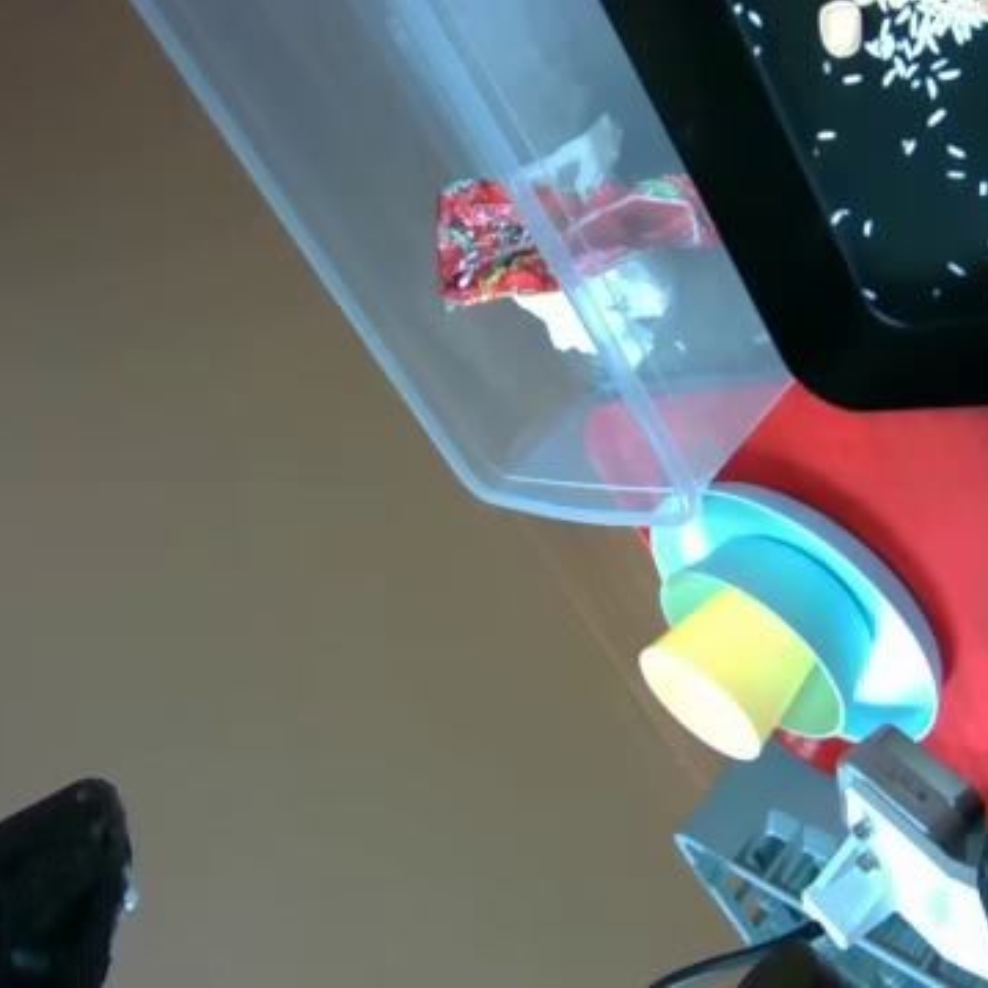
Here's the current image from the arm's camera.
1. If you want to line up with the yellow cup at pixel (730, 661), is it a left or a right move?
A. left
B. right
B. right
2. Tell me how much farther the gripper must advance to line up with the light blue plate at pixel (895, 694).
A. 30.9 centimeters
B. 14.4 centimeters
A. 30.9 centimeters
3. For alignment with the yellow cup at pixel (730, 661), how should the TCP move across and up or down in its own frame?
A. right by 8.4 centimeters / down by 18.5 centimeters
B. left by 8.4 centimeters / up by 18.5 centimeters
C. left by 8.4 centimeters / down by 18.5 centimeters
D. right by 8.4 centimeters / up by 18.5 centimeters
A. right by 8.4 centimeters / down by 18.5 centimeters
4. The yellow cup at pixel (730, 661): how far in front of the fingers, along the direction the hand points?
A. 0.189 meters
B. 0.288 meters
B. 0.288 meters
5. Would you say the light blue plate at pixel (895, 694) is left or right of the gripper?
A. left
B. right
B. right
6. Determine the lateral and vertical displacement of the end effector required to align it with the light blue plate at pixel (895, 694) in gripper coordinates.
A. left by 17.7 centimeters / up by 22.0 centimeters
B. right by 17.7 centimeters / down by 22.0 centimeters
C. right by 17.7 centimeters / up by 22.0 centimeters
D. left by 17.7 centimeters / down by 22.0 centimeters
B. right by 17.7 centimeters / down by 22.0 centimeters
